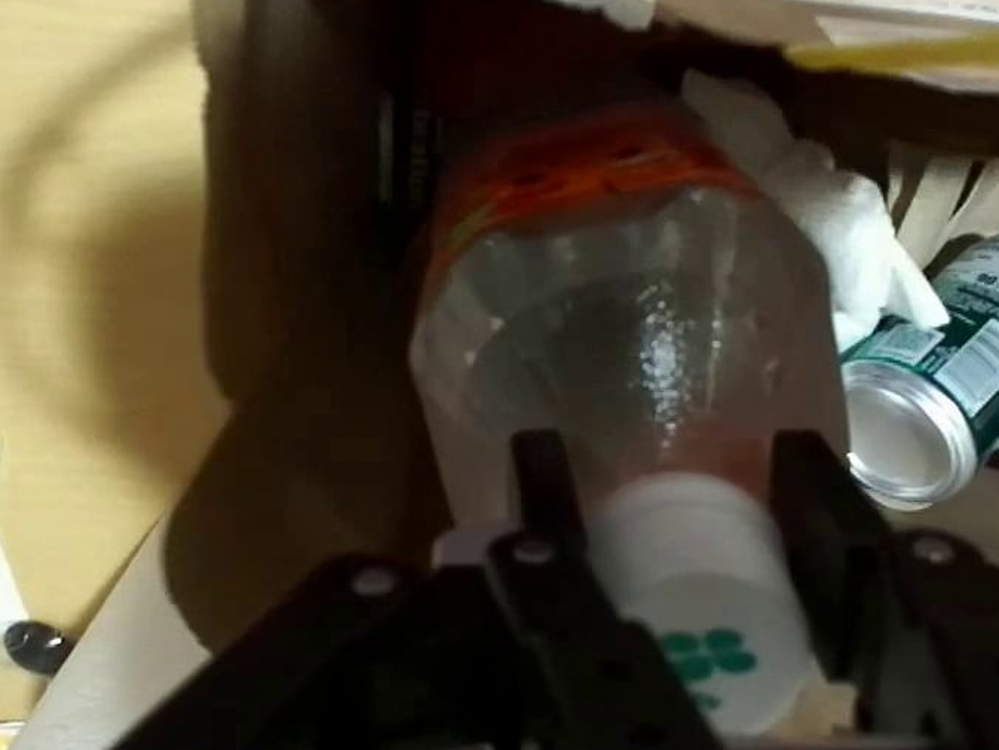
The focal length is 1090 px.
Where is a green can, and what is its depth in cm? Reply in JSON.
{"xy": [944, 382], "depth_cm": 34.9}
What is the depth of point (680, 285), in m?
0.183
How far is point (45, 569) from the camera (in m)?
0.658
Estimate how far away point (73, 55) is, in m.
0.547
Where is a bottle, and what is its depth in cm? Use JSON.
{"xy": [622, 325], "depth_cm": 18.1}
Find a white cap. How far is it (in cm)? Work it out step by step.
Location: (688, 545)
Edge pixels: (631, 484), (798, 691)
Size in the image = sqrt((798 - 631)**2 + (691 - 484)**2) = 266 px
True size ~ 3.6 cm
Depth = focal length * true size / size in the image = 1090 * 3.6 / 266 = 14.8 cm
